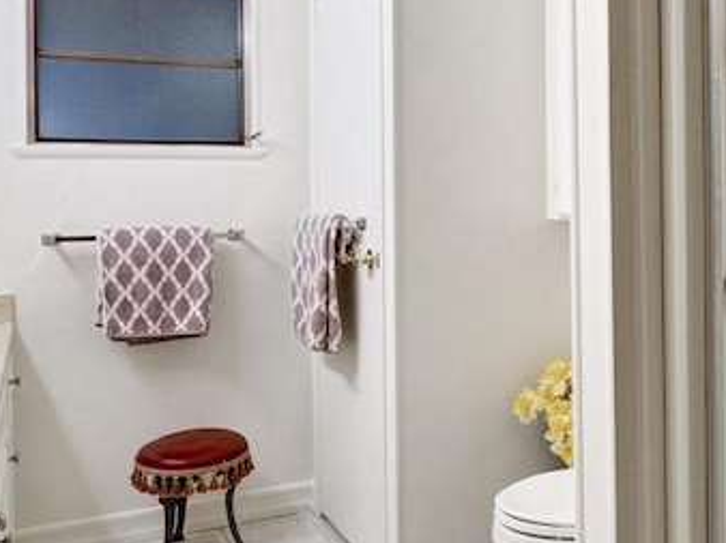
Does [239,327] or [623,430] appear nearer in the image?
[623,430]

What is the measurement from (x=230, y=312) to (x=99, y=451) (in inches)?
24.9

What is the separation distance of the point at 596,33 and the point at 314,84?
1.82m

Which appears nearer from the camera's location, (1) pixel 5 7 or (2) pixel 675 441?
(2) pixel 675 441

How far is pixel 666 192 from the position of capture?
49.0 inches

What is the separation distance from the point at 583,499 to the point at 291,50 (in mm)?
2125

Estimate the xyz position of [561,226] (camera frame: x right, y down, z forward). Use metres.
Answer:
(0.65, -0.15, 2.56)

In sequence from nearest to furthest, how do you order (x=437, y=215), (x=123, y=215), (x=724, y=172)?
(x=724, y=172)
(x=437, y=215)
(x=123, y=215)

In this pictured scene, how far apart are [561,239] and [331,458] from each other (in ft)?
3.73

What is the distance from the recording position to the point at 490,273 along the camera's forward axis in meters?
2.48

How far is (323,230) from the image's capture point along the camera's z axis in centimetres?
261

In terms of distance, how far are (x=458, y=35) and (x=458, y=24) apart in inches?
1.3

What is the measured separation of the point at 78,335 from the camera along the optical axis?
9.27 ft

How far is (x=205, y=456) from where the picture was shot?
2.64 meters

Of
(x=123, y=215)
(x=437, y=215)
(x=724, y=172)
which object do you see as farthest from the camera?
(x=123, y=215)

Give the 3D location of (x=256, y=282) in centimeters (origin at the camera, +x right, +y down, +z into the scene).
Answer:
(-38, 3, 300)

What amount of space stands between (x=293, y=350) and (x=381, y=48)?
4.05 ft

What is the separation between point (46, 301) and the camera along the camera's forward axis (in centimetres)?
278

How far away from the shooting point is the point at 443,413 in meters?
2.46

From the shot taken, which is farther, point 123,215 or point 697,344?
point 123,215

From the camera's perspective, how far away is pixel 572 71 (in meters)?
1.31

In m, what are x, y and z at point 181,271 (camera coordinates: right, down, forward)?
(-0.60, 0.00, 2.75)

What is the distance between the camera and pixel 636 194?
4.11 feet
